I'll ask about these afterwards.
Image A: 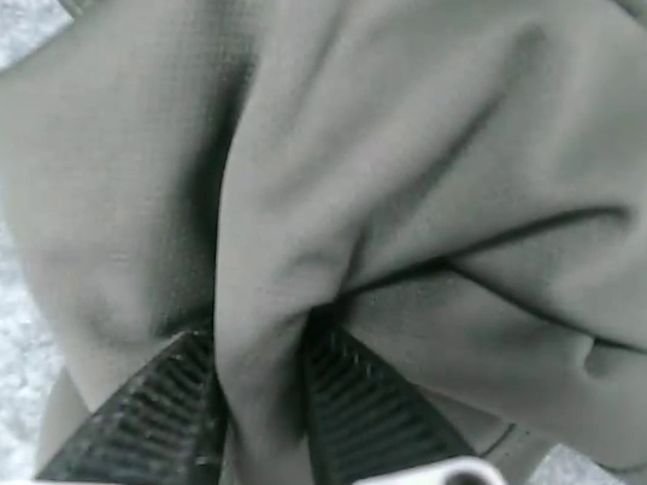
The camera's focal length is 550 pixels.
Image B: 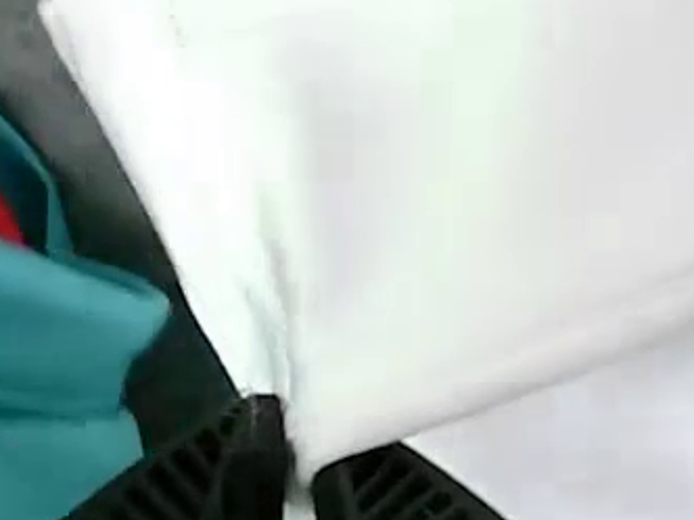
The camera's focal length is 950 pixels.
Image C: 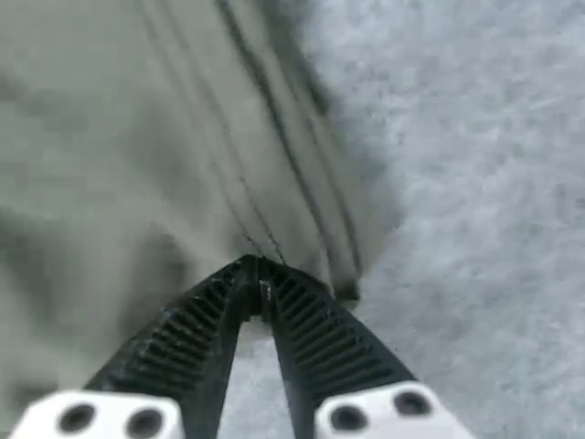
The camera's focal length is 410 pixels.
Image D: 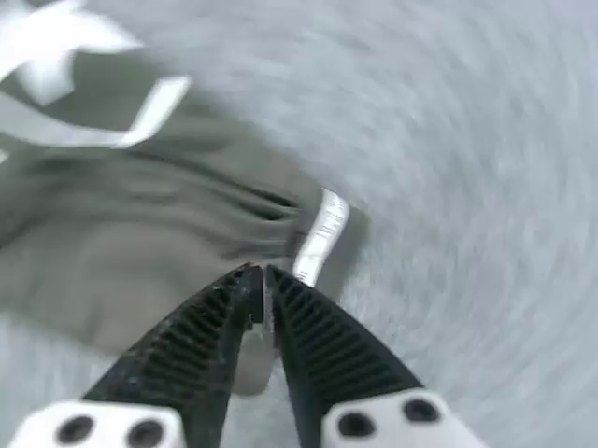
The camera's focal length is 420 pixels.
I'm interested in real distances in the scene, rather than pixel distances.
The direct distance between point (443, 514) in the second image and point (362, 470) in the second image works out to 0.016 m.
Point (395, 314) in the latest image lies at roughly 0.238 m from the camera.
